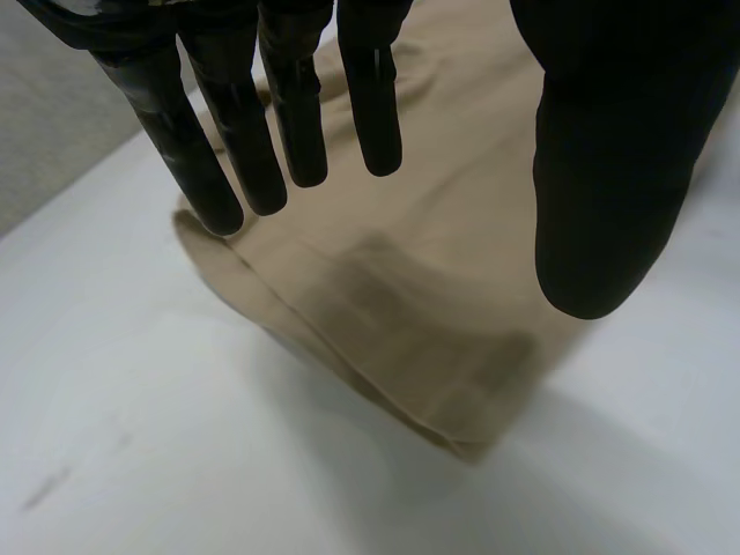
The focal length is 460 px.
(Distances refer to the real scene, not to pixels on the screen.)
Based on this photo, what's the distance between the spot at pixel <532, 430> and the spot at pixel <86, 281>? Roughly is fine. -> Best guess: 39 cm.
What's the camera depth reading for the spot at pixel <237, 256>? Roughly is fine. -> It's 31 cm away.
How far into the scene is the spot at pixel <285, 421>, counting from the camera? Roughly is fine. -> About 21 cm from the camera.
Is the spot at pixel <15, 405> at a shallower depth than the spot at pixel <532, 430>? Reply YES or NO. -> NO
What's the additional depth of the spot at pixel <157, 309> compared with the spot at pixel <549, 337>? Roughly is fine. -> About 12 cm.
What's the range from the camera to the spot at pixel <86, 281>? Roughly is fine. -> Roughly 40 cm from the viewpoint.
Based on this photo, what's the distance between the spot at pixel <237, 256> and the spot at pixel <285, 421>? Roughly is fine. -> Around 14 cm, point to point.
